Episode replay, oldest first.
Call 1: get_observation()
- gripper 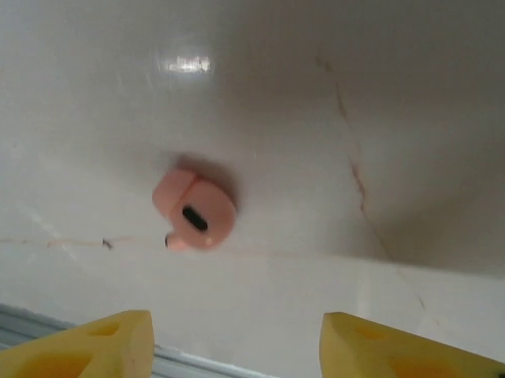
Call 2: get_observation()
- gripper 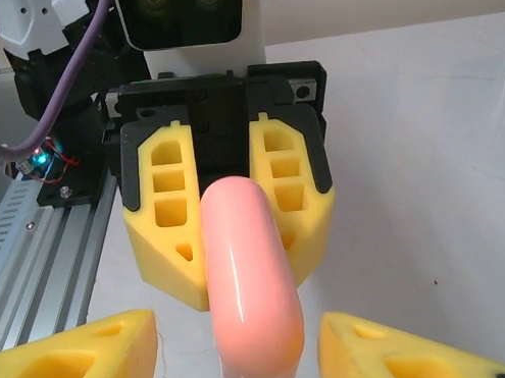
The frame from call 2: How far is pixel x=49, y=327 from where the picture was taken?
Approximately 12.5 inches.

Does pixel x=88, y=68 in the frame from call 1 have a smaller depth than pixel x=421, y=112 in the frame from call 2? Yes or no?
Yes.

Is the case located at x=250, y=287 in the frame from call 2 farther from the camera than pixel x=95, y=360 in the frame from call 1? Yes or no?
Yes.

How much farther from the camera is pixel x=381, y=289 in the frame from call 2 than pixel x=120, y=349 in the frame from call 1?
9.7 inches.

